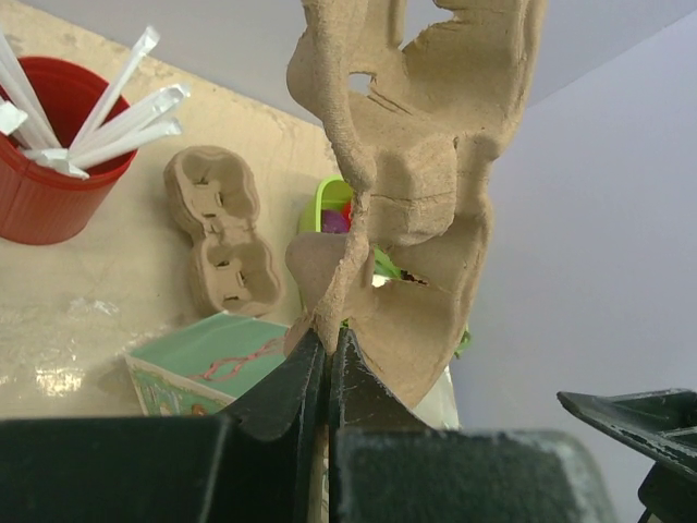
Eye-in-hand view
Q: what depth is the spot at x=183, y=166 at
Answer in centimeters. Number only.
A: 49.3
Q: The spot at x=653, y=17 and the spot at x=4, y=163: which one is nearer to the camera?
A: spot at x=4, y=163
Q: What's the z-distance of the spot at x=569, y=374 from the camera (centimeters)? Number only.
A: 74.4
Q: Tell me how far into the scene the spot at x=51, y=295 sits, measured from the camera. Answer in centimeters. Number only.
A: 41.6
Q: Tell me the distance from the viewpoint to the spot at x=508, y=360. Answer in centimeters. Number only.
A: 82.2
